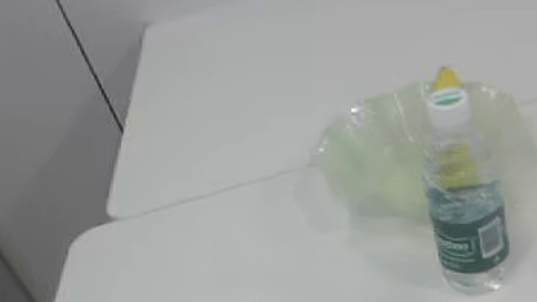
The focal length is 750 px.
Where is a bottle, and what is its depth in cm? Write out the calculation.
Position in the image: (459, 173)
Opposite edges: (427, 188), (494, 173)
Size in the image = √((494 - 427)² + (188 - 173)²) = 69 px
Real size ≈ 5.1 cm
Depth = focal length · real size / size in the image = 750 · 5.1 / 69 = 55.4 cm
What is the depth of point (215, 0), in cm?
132.2
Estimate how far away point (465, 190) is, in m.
0.554
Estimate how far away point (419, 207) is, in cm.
73.3
